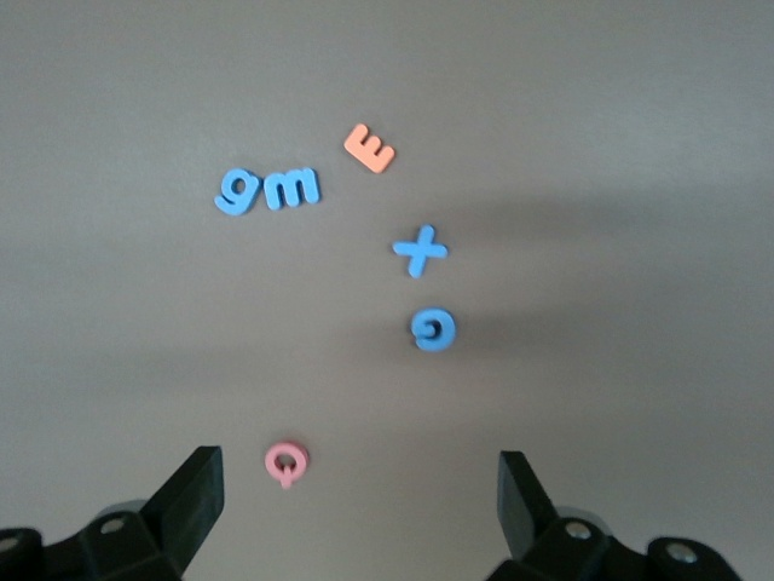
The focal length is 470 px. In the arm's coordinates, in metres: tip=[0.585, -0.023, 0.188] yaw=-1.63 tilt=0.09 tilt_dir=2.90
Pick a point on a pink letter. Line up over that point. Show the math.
Pink letter: at (287, 460)
Going straight down, the gripper lands at: (381, 332)
Offset right in the picture ≈ -0.079 m
Offset up in the picture ≈ -0.106 m
Picture right, in the arm's axes = (cos(yaw), sin(yaw)) = (cos(-1.63), sin(-1.63)) = (-0.059, -0.998)
Picture up, in the arm's axes = (-sin(yaw), cos(yaw)) = (0.998, -0.059)
Move = offset right × picture right + offset up × picture up = -0.079 × (-0.059, -0.998) + (-0.106) × (0.998, -0.059) = (-0.101, 0.085) m
Target = tip + move = (0.585, -0.023) + (-0.101, 0.085) = (0.484, 0.062) m
Length of the move = √((-0.101)² + 0.085²) = 0.132 m
Lined up to begin with (within 0.02 m)? 0.132 ≥ 0.02, so no
